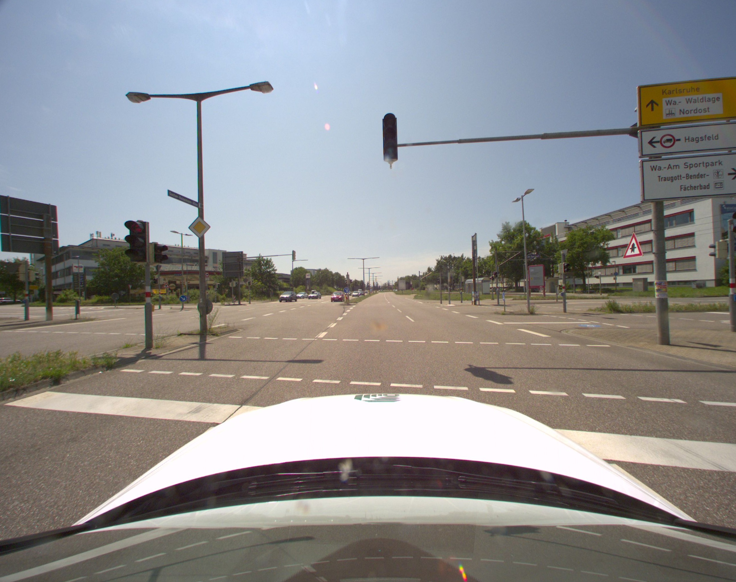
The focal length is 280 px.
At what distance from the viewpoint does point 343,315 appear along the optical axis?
17.4m

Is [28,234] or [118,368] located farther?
[28,234]

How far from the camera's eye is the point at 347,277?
33.4m

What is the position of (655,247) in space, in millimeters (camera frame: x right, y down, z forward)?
(43358, -6392, 42247)

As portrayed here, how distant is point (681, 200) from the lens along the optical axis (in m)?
8.53

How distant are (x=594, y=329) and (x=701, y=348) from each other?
3.38m

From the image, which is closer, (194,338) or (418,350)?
(418,350)

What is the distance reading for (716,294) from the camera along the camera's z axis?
83.6 feet

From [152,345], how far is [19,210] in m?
16.2

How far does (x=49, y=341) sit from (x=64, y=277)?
303ft

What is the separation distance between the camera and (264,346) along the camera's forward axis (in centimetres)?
791

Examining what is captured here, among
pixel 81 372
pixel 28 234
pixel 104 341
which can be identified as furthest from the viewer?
pixel 28 234

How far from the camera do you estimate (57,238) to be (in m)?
16.5

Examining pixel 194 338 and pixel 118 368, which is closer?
pixel 118 368

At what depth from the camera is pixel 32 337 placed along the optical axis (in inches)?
386

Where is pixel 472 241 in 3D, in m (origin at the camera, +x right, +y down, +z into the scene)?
(9.38, -4.51, 26.10)

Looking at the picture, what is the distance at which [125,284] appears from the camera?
42.5 metres

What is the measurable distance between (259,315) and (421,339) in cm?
1301

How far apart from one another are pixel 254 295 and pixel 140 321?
39.6m

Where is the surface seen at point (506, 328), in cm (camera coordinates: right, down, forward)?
(508, 149, 1051)

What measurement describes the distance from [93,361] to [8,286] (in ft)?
308

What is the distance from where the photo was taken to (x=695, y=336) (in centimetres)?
796

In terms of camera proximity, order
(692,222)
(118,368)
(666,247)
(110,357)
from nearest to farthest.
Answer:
1. (118,368)
2. (110,357)
3. (692,222)
4. (666,247)
